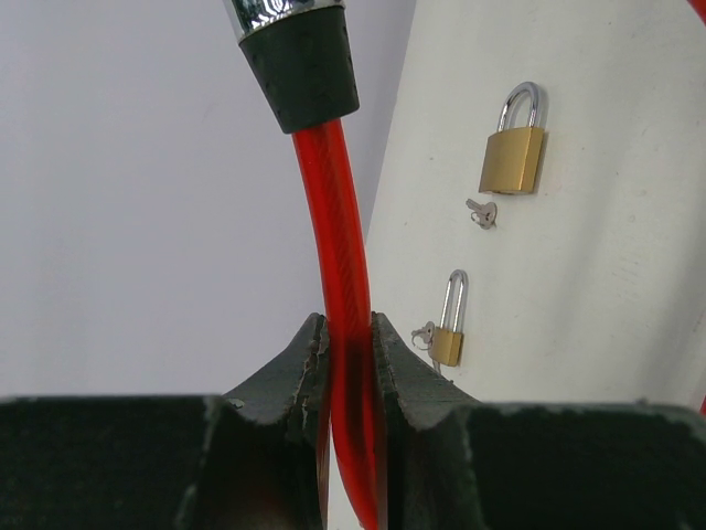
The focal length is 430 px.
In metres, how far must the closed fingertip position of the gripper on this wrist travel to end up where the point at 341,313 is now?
0.035

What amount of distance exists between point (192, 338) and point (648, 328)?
549 mm

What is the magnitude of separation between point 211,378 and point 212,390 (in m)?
0.020

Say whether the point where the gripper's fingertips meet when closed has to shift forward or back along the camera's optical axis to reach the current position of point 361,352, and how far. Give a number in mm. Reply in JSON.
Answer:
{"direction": "back", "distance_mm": 31}

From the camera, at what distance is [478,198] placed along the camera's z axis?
331mm

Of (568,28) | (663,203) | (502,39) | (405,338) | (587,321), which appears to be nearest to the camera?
(663,203)

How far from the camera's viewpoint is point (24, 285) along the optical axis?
1.743ft

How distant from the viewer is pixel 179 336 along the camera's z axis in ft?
1.953

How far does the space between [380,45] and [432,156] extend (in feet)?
0.723

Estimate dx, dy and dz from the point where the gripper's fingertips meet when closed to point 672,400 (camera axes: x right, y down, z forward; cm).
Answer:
(12.9, 3.5, 2.4)

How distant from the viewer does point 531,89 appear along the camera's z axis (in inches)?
10.69

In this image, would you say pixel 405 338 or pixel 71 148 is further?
pixel 71 148

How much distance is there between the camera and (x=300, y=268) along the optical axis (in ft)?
1.991

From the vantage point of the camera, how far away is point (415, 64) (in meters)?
0.485

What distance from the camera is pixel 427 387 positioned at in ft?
0.270

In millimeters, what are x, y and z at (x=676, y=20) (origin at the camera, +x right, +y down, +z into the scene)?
(143, -110, 190)

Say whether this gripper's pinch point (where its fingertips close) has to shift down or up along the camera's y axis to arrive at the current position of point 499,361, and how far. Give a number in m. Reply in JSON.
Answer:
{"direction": "down", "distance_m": 0.042}

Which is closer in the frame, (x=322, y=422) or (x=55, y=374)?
(x=322, y=422)

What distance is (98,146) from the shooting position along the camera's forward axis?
506 millimetres

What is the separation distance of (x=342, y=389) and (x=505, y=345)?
7.46 inches

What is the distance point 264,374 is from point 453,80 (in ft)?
1.222

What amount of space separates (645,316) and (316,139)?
17.1cm

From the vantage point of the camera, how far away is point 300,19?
8.6 centimetres

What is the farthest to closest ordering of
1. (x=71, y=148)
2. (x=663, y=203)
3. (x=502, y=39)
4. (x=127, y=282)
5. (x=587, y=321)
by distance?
1. (x=127, y=282)
2. (x=71, y=148)
3. (x=502, y=39)
4. (x=587, y=321)
5. (x=663, y=203)

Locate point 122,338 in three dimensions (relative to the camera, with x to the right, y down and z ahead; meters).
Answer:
(-0.310, 0.093, 0.578)

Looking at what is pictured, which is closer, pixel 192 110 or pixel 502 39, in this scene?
pixel 502 39

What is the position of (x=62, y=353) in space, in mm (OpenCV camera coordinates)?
(-385, 112, 566)
